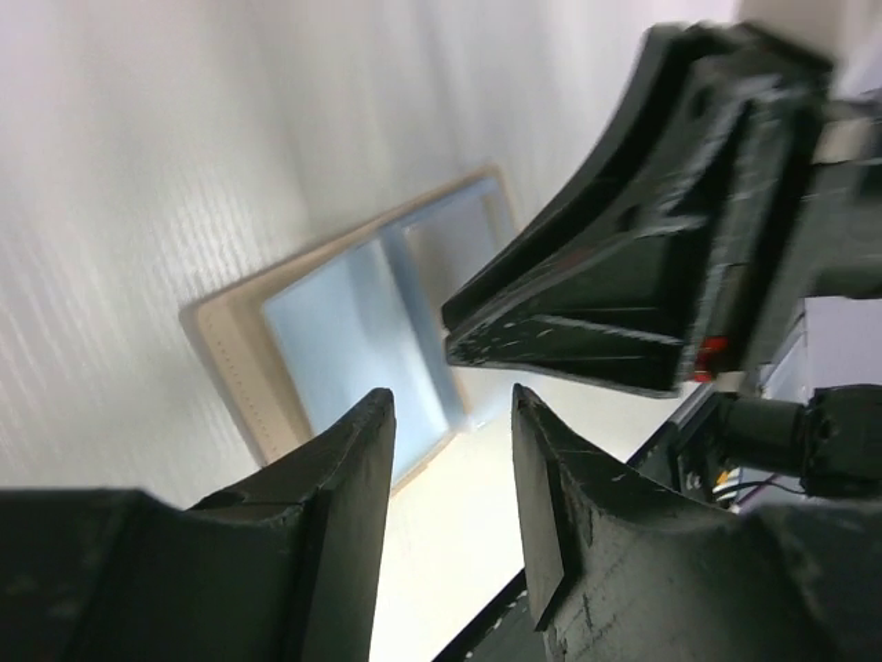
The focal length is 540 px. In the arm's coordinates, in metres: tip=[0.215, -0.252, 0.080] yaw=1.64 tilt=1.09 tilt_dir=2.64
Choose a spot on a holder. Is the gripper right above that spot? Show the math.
Holder: pixel (353, 331)
Spot straight below the gripper: (332, 383)
Error right in the picture: about 0.009 m
Error up in the picture: about 0.018 m
Picture right, in the arm's axes = (cos(yaw), sin(yaw)) = (cos(1.64), sin(1.64)) = (-0.069, 0.998)
Picture up, in the arm's axes = (-sin(yaw), cos(yaw)) = (-0.998, -0.069)
Move = error right * picture right + error up * picture up = 0.009 * (-0.069, 0.998) + 0.018 * (-0.998, -0.069) = (-0.019, 0.008) m
Target = tip + move = (0.215, -0.252) + (-0.019, 0.008) = (0.196, -0.244) m
Length of the move = sqrt((-0.019)^2 + 0.008^2) = 0.021 m
Lined up (within 0.02 m)? 0.021 >= 0.02, so no
